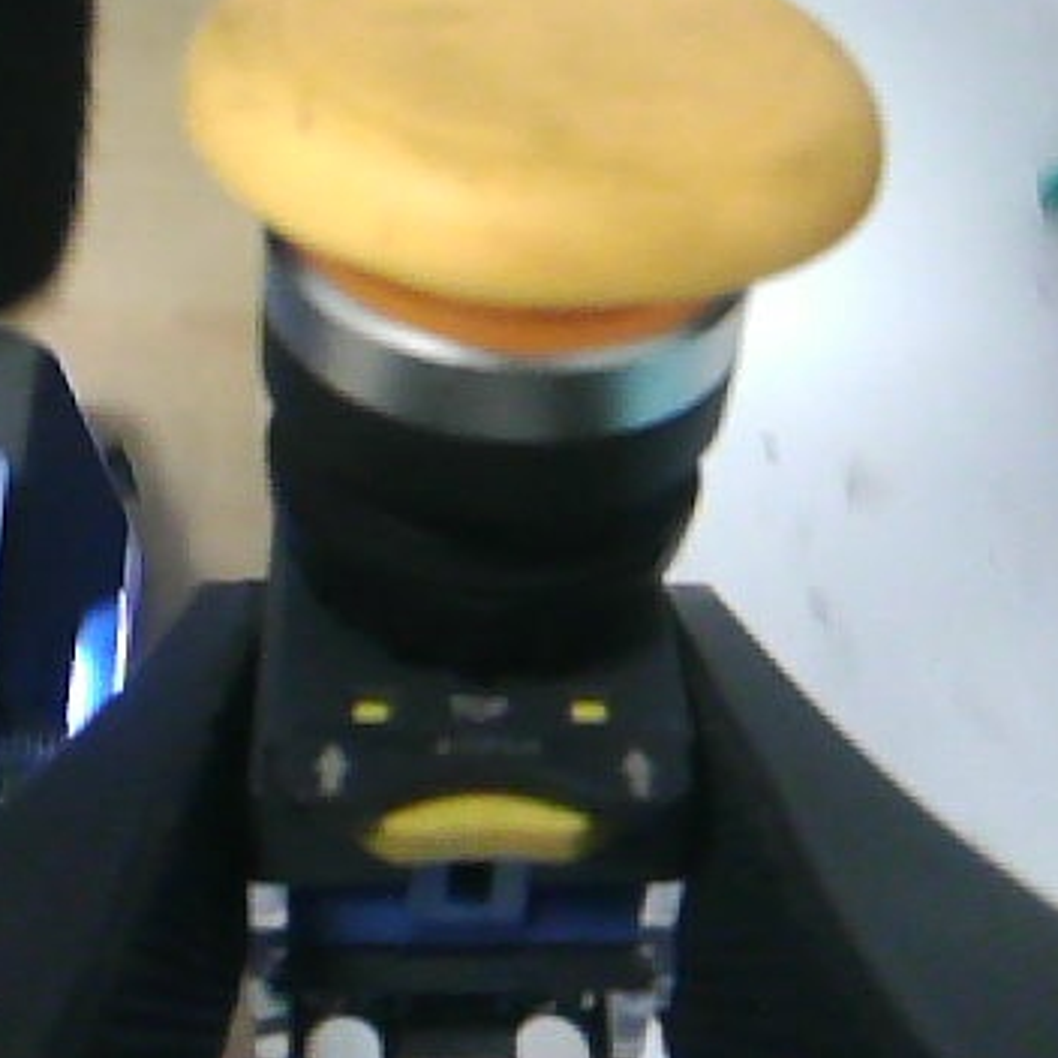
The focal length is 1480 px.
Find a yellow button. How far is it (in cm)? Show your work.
Position in the image: (455, 828)
Edge pixels: (374, 829), (593, 829)
Size in pixels = 593 - 374 = 219 px
Physical size ~ 1.3 cm
Distance = focal length * physical size / size in pixels = 1480 * 1.3 / 219 = 8.8 cm
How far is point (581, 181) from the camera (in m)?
0.080
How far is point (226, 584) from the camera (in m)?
0.110
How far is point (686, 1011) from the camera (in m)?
0.067
